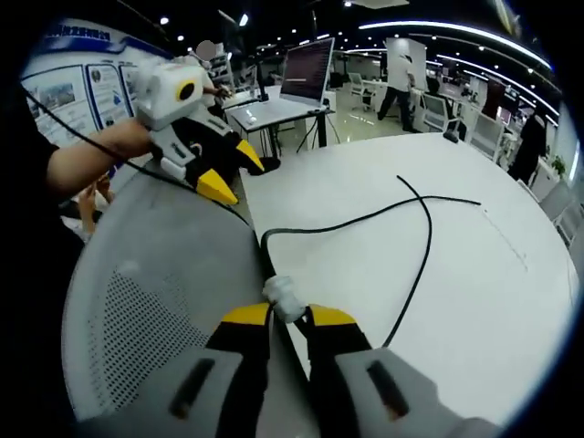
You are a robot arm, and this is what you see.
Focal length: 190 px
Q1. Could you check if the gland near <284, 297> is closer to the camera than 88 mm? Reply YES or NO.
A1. NO.

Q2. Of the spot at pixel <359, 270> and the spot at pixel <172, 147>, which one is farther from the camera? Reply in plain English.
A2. Looking at the spot at pixel <172, 147> and the spot at pixel <359, 270>, the one further back is the spot at pixel <359, 270>.

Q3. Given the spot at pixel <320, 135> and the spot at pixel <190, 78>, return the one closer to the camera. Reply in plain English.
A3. In the comparison between the spot at pixel <320, 135> and the spot at pixel <190, 78>, the closer to the camera is the spot at pixel <190, 78>.

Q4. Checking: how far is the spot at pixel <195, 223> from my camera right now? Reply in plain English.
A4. The scene depth at the spot at pixel <195, 223> is 251 mm.

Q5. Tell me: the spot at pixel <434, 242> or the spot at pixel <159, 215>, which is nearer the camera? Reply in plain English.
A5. When the spot at pixel <434, 242> and the spot at pixel <159, 215> are compared by distance to the camera, the closer is the spot at pixel <159, 215>.

